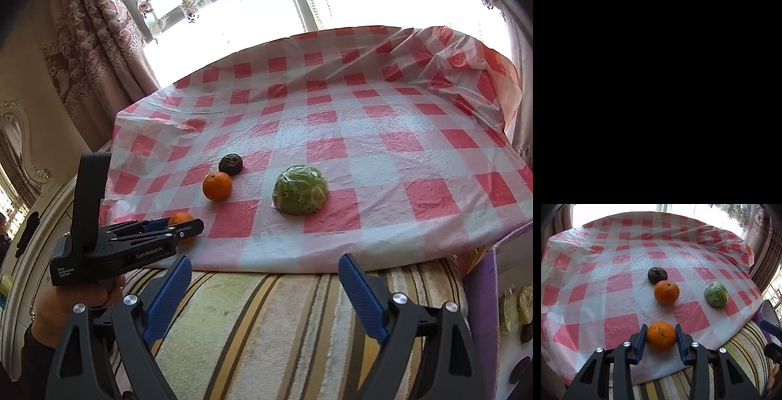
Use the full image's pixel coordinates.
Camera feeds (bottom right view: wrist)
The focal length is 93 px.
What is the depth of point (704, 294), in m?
0.184
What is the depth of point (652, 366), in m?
0.098
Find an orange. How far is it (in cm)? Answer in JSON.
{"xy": [661, 334], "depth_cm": 9.4}
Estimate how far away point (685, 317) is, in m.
0.147
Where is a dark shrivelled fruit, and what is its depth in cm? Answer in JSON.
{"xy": [657, 275], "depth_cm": 17.3}
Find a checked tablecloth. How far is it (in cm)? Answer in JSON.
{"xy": [601, 288], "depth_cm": 16.4}
